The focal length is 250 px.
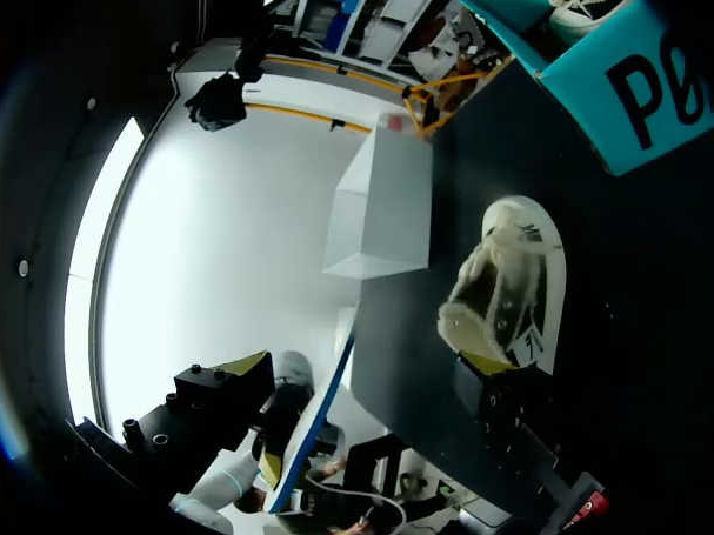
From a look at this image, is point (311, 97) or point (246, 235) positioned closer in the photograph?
point (246, 235)

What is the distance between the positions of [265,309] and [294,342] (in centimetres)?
30.0

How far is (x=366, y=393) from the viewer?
64.7 cm

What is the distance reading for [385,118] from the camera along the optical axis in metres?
2.119

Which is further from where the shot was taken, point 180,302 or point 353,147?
point 353,147

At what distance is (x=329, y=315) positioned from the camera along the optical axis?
171.6cm

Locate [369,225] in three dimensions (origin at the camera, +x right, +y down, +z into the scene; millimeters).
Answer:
(23, -76, 444)

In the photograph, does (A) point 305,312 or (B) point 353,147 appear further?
(B) point 353,147

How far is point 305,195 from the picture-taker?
1.798 m

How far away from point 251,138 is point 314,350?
1.759 meters

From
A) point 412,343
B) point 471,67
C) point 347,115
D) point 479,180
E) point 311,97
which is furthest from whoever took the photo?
point 347,115

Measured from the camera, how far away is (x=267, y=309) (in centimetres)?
159.8

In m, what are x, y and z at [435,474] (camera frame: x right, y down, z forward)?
(0.499, 1.354, 1.139)

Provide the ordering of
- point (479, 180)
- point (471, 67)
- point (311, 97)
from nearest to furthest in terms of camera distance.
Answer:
point (479, 180) < point (471, 67) < point (311, 97)

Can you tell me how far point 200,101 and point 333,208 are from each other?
1217 millimetres

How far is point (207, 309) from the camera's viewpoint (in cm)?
147.4

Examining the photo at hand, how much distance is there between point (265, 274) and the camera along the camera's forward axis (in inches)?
64.13

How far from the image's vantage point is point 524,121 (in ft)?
0.831

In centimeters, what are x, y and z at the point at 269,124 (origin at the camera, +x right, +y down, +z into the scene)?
(-76.5, -124.2, 180.6)

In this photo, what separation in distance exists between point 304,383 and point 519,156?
1.601 feet

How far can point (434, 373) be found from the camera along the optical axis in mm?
387

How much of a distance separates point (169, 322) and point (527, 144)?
6.569ft

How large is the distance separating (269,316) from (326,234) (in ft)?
2.335
